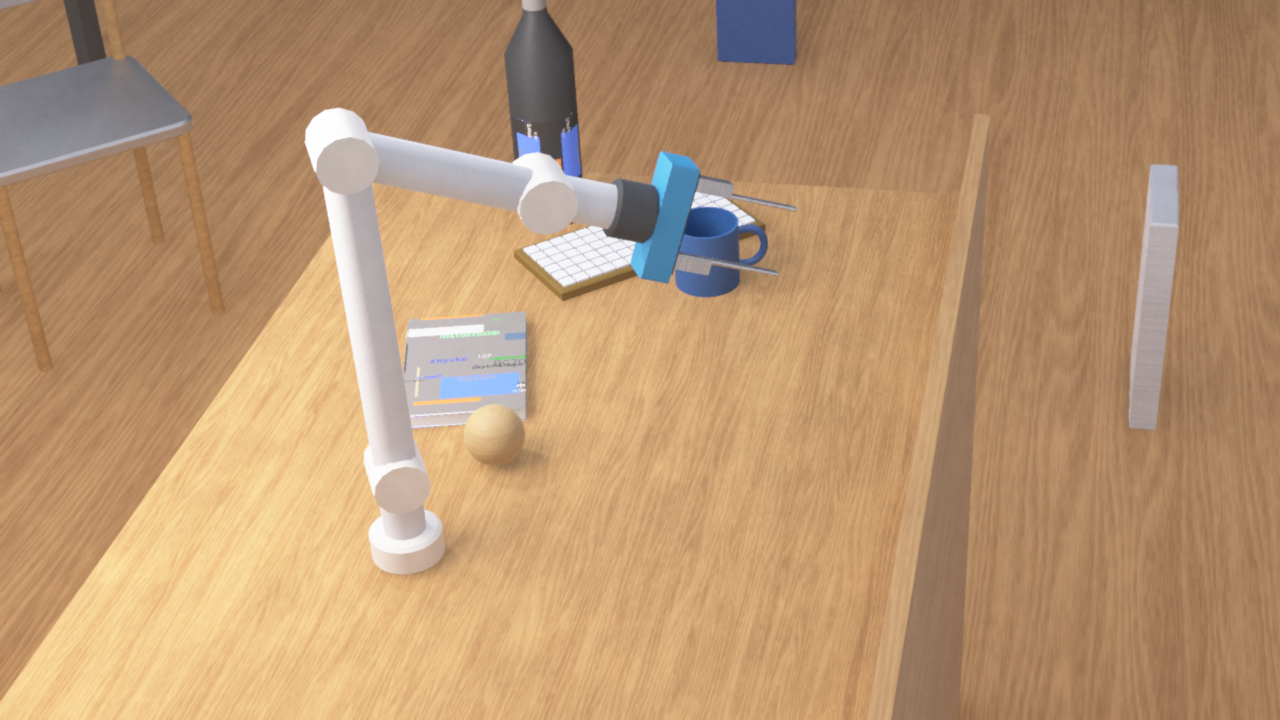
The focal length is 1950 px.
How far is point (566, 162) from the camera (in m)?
2.53
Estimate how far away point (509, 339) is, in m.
2.32
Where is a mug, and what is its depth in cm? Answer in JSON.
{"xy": [715, 242], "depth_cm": 236.9}
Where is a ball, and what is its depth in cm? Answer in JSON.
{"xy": [494, 434], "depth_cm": 209.5}
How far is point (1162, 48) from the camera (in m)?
5.09
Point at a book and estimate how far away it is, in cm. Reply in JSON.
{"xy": [465, 367], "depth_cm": 227.5}
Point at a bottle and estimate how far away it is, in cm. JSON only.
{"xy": [543, 90], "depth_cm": 246.8}
